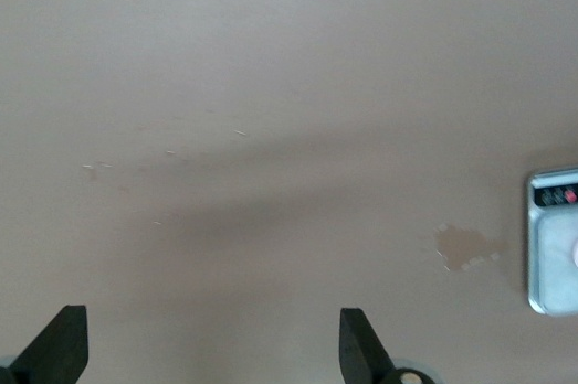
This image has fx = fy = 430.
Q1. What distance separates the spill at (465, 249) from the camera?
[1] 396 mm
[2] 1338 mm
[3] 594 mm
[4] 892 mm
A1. 3

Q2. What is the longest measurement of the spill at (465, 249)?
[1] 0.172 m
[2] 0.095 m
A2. 2

